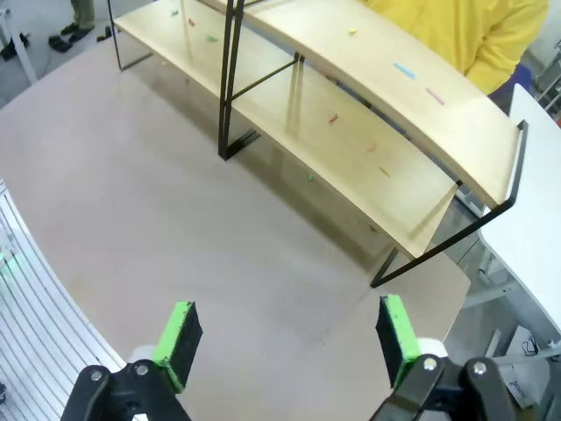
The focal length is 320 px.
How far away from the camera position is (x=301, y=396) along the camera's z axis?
0.48 meters

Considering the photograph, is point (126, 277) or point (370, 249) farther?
point (370, 249)

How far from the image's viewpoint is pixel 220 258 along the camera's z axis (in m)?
0.56

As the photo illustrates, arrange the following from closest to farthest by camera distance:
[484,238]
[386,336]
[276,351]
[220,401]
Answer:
[386,336] < [220,401] < [276,351] < [484,238]

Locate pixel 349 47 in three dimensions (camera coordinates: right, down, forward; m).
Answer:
(0.084, -0.206, 0.346)

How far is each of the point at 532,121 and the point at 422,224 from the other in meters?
1.25

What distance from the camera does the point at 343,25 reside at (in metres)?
0.37

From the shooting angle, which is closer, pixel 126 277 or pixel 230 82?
pixel 230 82

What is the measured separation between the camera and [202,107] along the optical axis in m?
0.70

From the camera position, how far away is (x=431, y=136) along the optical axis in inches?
12.13

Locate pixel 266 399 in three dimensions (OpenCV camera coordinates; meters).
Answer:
(-0.024, 0.306, 0.465)

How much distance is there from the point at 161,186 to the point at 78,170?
0.651 feet

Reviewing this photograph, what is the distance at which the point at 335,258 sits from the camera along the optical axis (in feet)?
1.96

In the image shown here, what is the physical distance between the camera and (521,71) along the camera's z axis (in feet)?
5.25

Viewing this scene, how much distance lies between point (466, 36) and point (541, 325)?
6.786 feet

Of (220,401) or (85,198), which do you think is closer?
(220,401)

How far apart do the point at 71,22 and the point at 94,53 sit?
1945 millimetres

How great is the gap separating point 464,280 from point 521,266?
30.3 centimetres

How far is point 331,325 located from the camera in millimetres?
539

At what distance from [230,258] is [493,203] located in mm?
429

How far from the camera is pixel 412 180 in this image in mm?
508

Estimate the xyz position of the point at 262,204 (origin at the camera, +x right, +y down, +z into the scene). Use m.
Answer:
(-0.037, -0.021, 0.617)

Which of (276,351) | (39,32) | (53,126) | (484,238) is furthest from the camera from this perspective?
(39,32)
